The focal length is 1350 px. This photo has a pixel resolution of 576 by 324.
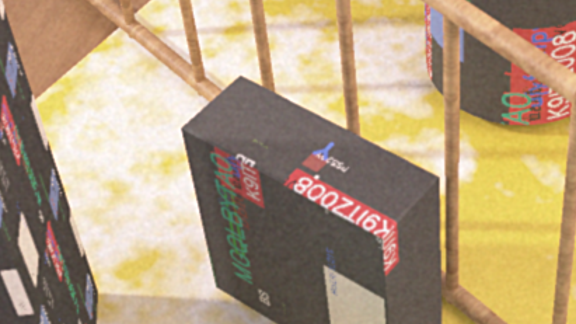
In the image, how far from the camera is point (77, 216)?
51.0 centimetres

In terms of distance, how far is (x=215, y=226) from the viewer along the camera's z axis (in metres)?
0.449

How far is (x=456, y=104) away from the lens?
0.395 metres

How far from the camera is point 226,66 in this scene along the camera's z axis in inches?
21.97

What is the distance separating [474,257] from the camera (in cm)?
47.9

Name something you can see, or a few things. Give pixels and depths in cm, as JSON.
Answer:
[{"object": "box", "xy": [318, 227], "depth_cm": 40.4}]

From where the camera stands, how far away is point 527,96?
0.501 metres
